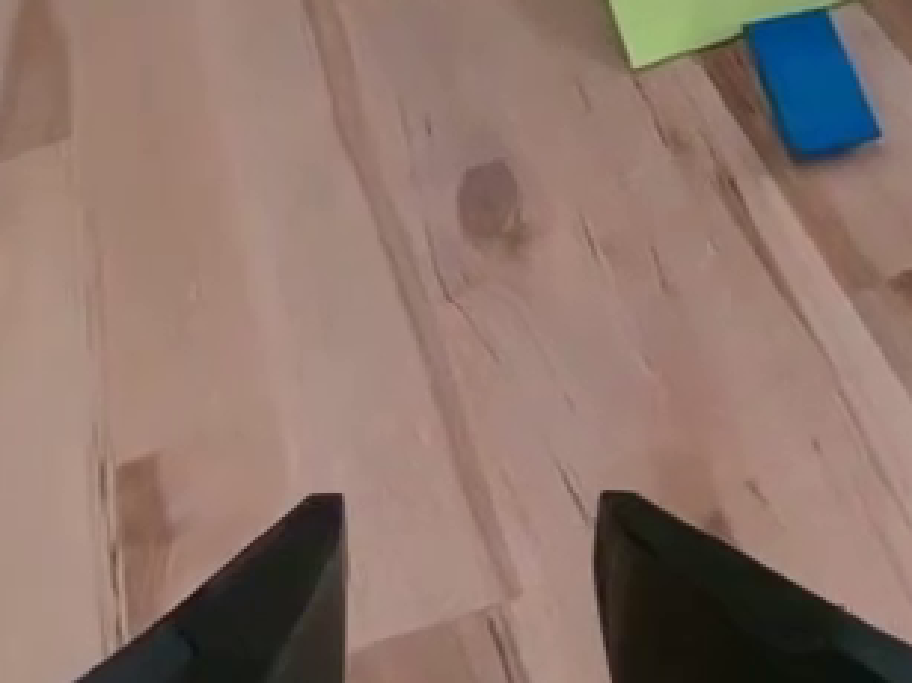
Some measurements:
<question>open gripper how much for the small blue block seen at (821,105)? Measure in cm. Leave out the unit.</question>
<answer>2.1</answer>
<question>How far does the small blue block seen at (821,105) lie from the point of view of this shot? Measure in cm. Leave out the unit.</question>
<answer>23.0</answer>
